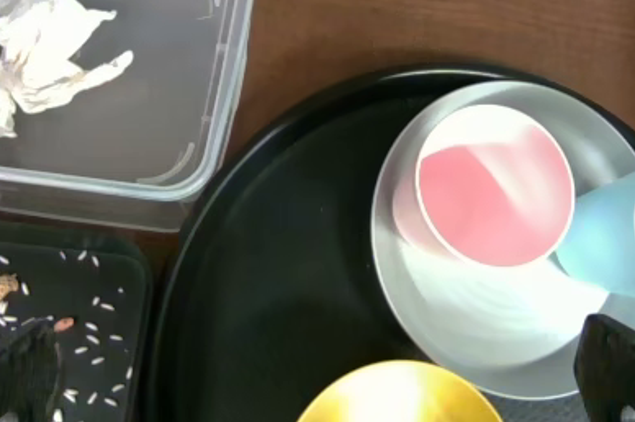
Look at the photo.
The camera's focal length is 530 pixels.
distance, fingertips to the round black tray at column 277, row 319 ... 8.5 inches
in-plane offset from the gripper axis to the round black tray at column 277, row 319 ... left 1.0 inches; down 5.6 inches
